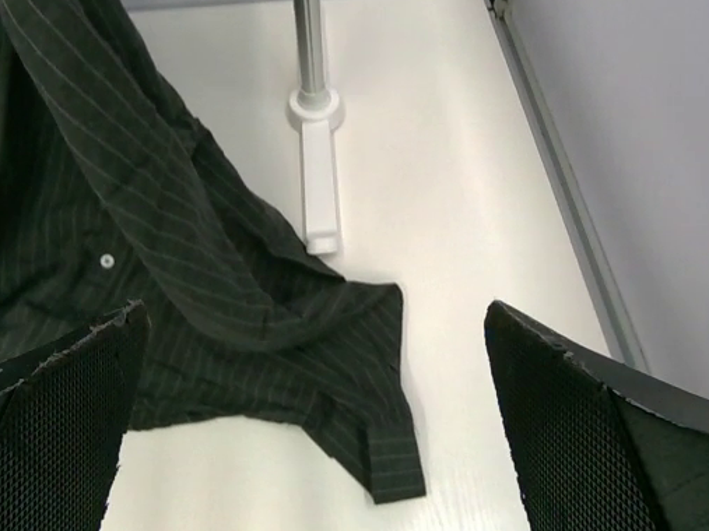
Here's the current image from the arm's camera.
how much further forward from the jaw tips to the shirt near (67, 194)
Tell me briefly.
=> 28.0 centimeters along the approach axis.
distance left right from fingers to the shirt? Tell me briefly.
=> Estimate: 24.0 centimeters to the left.
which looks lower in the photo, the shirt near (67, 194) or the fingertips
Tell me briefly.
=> In the photo, the fingertips appear lower than the shirt near (67, 194).
